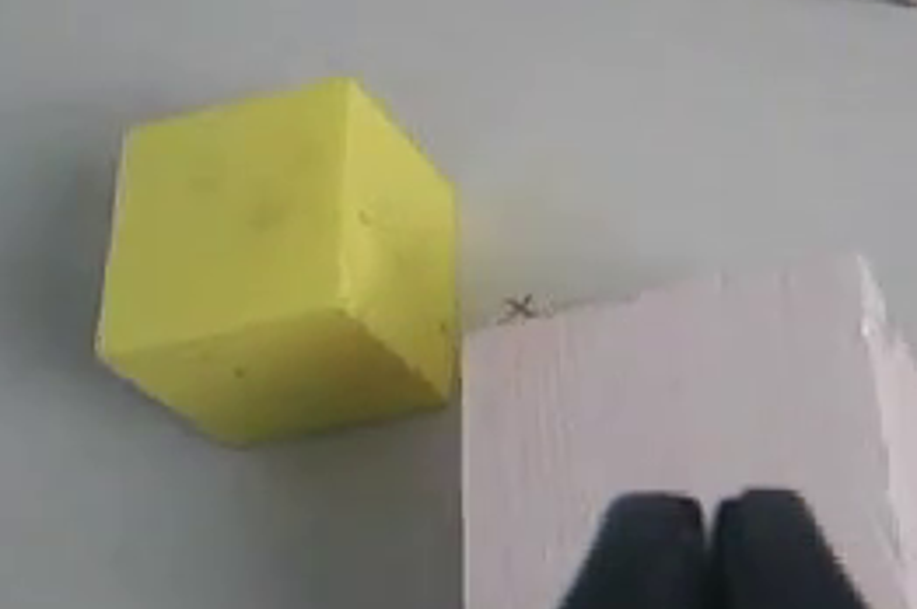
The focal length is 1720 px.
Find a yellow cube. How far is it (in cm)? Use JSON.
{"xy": [278, 288], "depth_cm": 37.8}
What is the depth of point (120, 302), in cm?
39.2
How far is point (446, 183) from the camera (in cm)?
44.6
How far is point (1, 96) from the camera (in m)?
0.52
